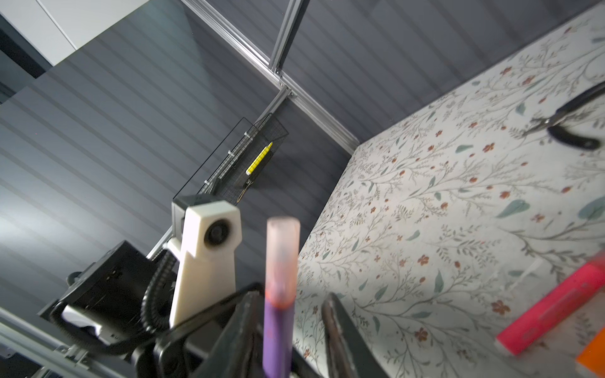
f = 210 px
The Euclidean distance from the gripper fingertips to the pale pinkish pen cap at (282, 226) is 3 cm.
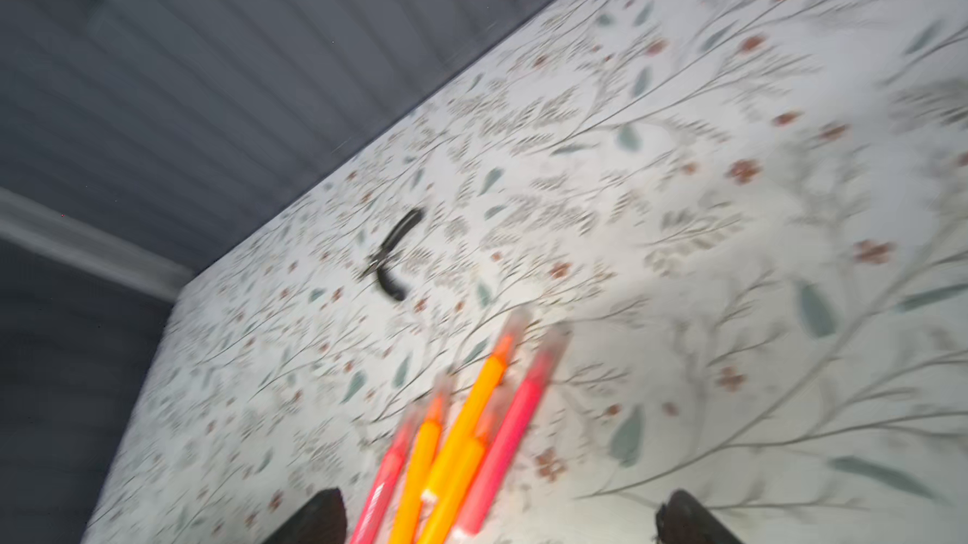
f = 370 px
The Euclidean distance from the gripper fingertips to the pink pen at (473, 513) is 14 cm.
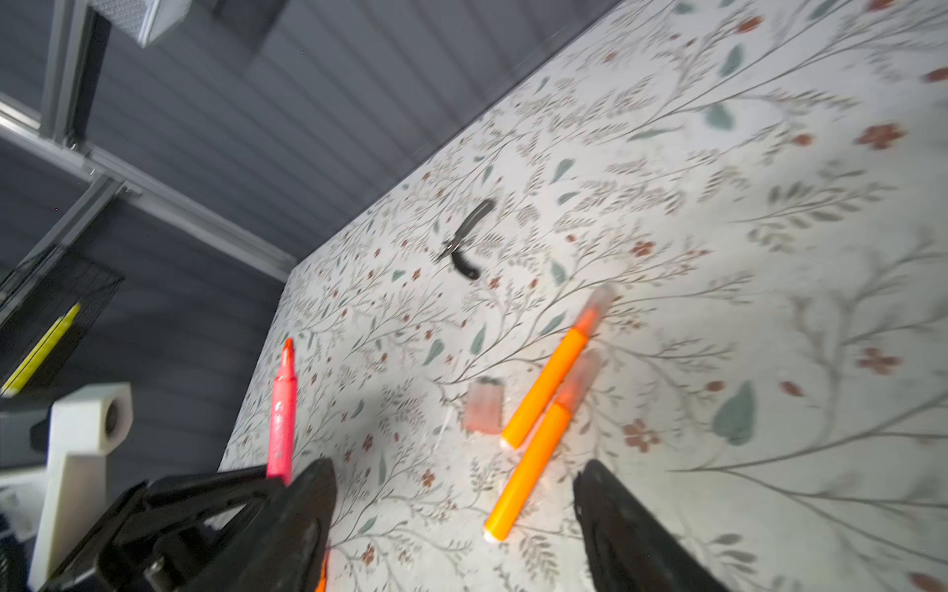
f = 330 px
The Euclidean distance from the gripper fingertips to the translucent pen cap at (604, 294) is 19 cm.
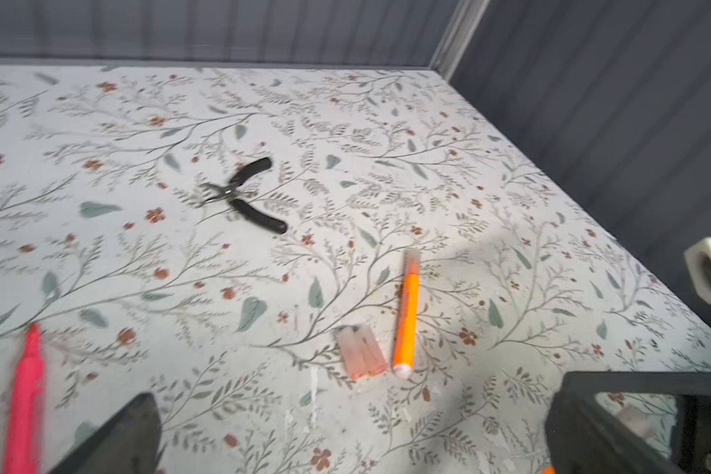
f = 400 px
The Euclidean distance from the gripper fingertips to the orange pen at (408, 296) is 29 cm.
